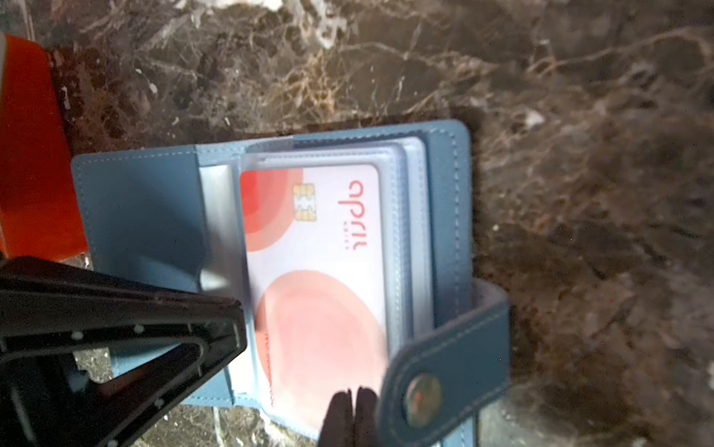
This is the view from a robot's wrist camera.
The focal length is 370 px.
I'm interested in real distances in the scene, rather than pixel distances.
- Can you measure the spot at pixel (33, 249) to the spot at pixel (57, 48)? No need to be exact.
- 4 in
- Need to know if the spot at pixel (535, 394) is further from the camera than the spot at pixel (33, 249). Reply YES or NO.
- NO
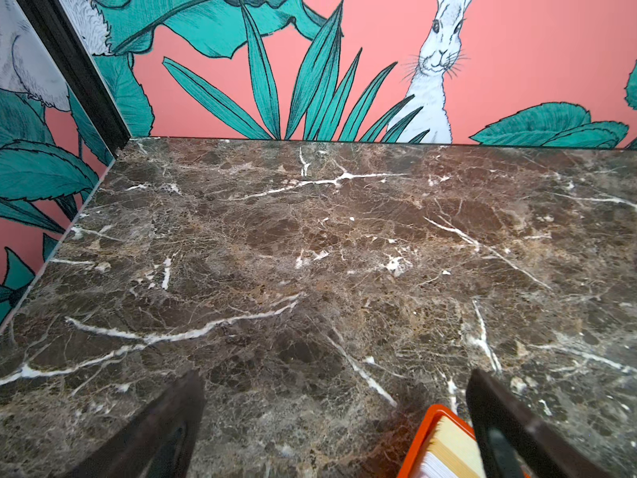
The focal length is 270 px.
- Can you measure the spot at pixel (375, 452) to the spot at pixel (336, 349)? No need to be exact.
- 3 in
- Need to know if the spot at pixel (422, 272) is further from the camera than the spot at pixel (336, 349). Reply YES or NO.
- YES
